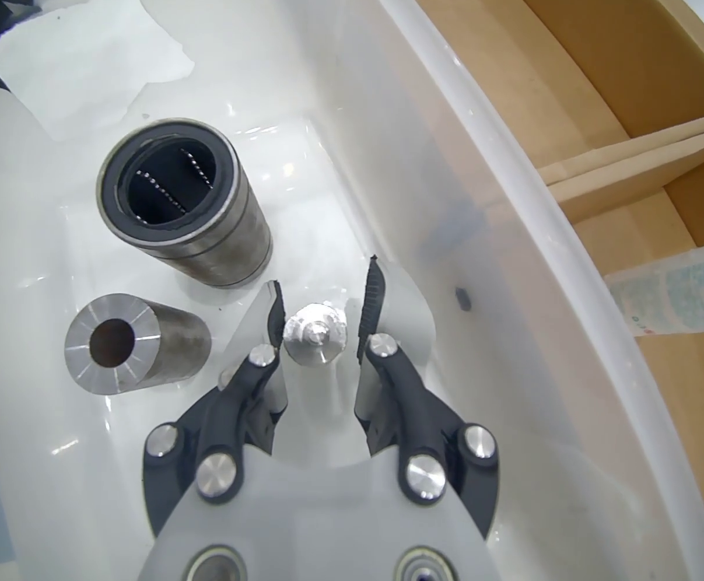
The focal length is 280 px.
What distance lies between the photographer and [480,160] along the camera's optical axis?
85 mm

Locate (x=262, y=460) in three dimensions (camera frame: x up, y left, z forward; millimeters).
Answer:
(-37, 20, 60)

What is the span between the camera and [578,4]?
19.0 centimetres

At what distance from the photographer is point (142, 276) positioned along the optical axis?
5.88 inches

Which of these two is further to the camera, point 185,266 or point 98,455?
point 98,455

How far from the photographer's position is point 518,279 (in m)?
0.089

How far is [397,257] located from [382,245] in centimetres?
1.2

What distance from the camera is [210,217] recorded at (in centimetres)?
8.7

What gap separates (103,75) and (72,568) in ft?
1.013

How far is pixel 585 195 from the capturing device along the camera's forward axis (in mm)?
114

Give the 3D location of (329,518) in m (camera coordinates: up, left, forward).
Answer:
(-0.043, 0.004, 0.051)

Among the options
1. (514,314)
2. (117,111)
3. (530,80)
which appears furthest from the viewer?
(530,80)

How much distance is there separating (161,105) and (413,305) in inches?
8.34

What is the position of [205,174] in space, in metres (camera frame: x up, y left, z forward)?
(0.049, 0.063, 0.112)

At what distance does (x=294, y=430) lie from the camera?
0.467 ft

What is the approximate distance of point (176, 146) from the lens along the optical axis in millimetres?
96

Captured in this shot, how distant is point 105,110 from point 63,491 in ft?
0.768

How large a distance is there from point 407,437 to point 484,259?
0.066 m

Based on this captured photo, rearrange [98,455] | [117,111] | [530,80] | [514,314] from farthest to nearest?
1. [530,80]
2. [117,111]
3. [98,455]
4. [514,314]

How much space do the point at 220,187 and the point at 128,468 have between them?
0.491ft

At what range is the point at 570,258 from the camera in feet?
0.247

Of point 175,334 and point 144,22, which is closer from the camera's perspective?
point 175,334

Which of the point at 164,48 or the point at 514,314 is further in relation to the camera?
the point at 164,48
